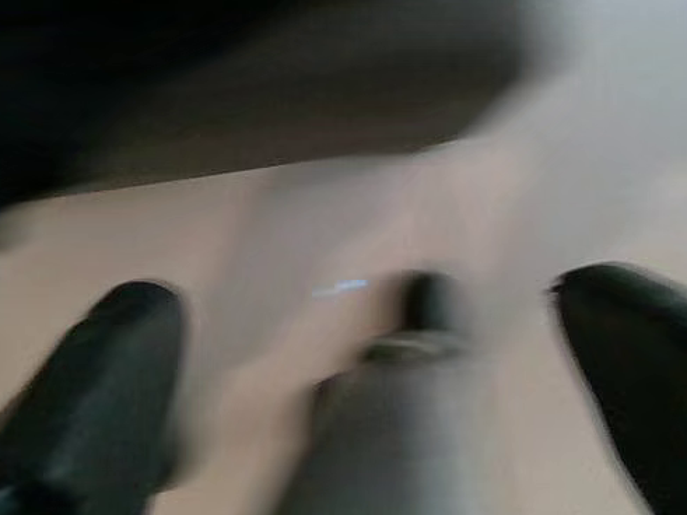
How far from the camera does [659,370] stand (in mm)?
78

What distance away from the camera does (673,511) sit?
0.075m

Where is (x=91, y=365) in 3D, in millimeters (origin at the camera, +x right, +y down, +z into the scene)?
(-31, 13, 69)

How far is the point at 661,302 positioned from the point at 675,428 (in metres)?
0.017

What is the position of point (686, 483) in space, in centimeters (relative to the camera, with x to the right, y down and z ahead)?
(4.3, 2.8, 7.3)

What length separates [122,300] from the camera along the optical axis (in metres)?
0.086

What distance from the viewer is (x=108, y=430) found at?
0.217 feet

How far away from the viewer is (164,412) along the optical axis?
0.288 ft

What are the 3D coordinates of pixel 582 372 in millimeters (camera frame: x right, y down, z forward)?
(40, 19, 97)

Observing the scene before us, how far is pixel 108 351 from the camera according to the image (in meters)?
0.072

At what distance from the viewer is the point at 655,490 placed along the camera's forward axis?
0.079 m

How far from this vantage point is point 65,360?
6.9 cm

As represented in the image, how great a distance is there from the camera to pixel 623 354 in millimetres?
86
